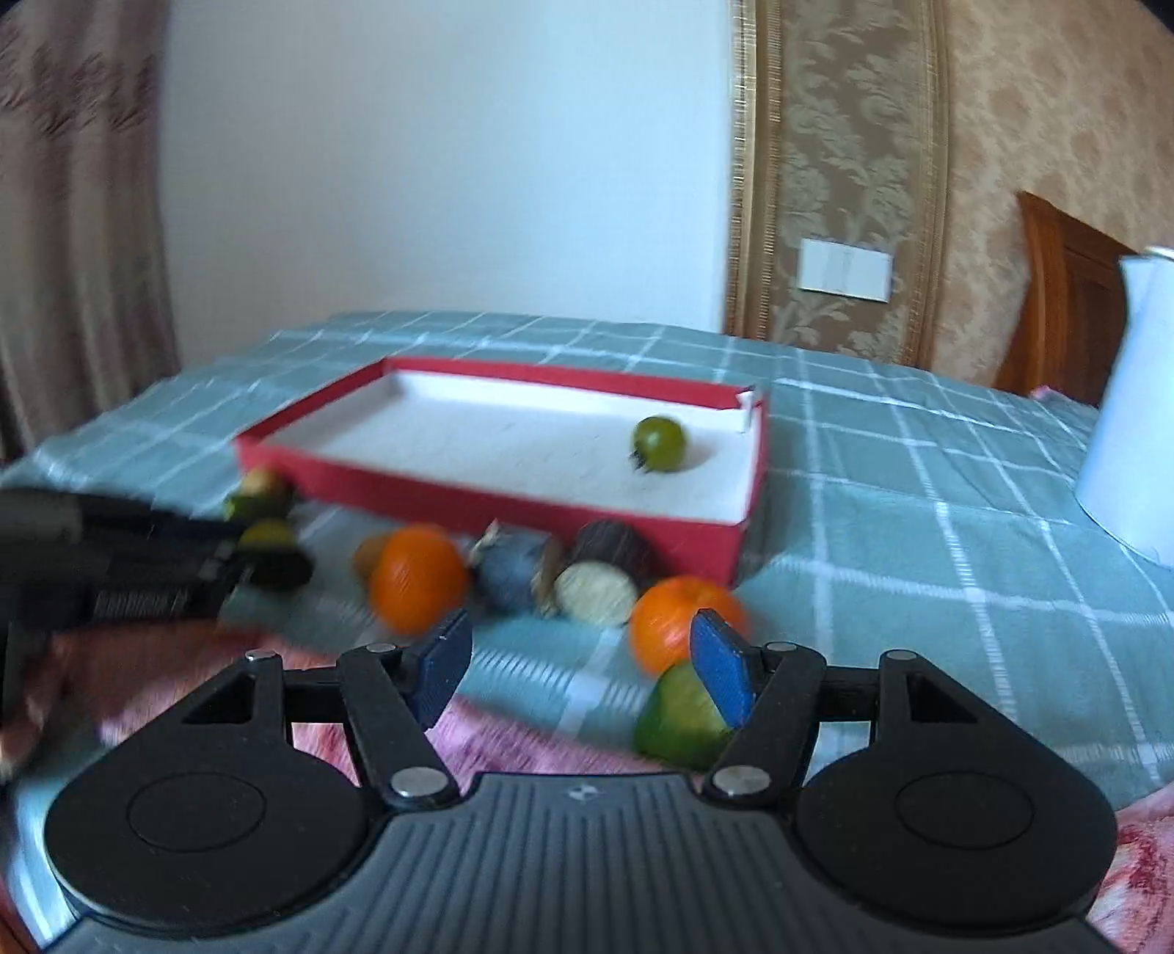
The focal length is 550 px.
Q1. If the camera may only move in a straight line, which of the green cut fruit located at (682, 730) or the green tomato located at (658, 439) is the longer trip to bump?
A1. the green tomato

Q2. Which of the green cut fruit located at (682, 730) or the green tomato located at (658, 439) would a wiper moving upward from the image's bottom border reach sooner?
A2. the green cut fruit

Q3. For which would a laser rangefinder at the camera measure a longer light flight time: the green cut fruit located at (682, 730) or the green tomato located at (658, 439)?
A3. the green tomato

